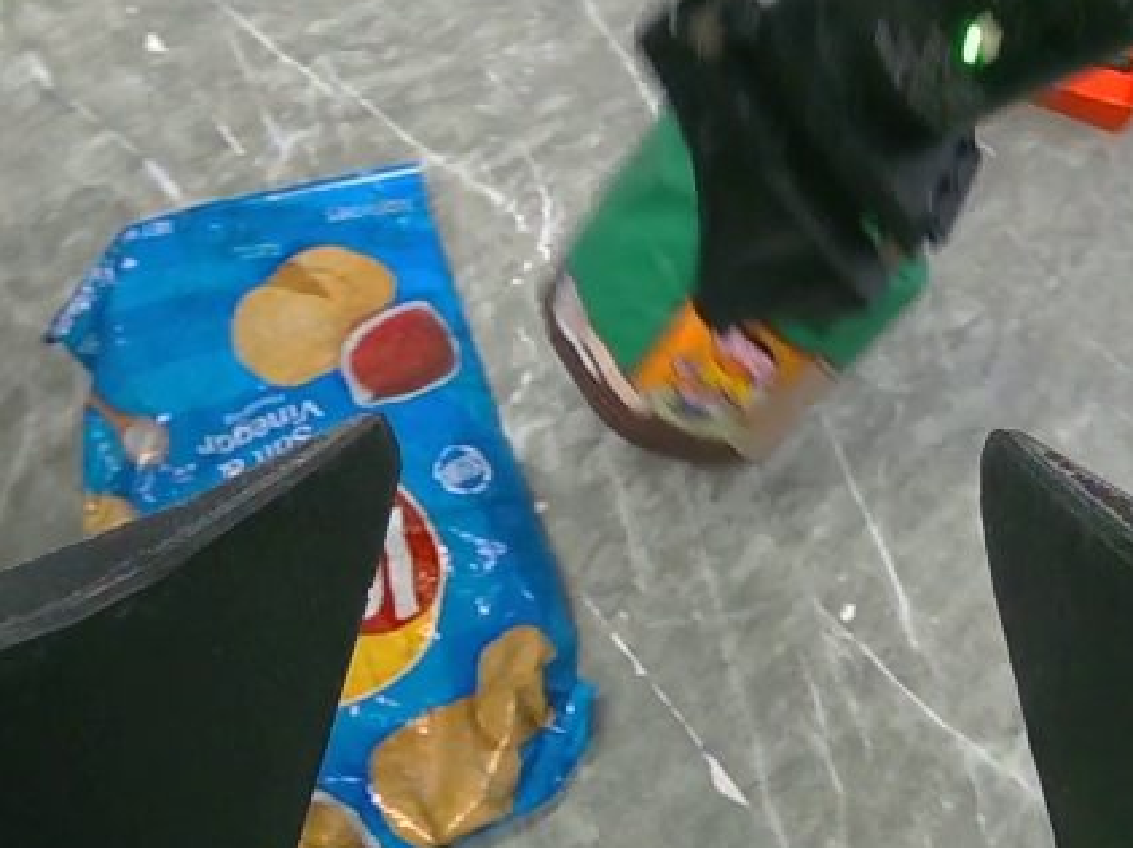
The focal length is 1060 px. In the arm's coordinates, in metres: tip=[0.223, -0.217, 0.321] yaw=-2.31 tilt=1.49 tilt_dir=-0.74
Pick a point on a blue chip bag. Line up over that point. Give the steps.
Blue chip bag: pixel (234, 326)
Where the gripper would land: (618, 823)
Error right in the picture ≈ -0.188 m
Error up in the picture ≈ 0.194 m
Picture right, in the arm's axes = (cos(yaw), sin(yaw)) = (cos(-2.31), sin(-2.31)) = (-0.674, -0.739)
Picture up, in the arm's axes = (-sin(yaw), cos(yaw)) = (0.739, -0.674)
Move = error right × picture right + error up × picture up = -0.188 × (-0.674, -0.739) + 0.194 × (0.739, -0.674) = (0.270, 0.008) m
Goal = tip + move = (0.223, -0.217) + (0.270, 0.008) = (0.493, -0.209) m
Distance to move = √(0.270² + 0.008²) = 0.270 m
Lined up before moving (within 0.02 m)? 0.270 ≥ 0.02, so no
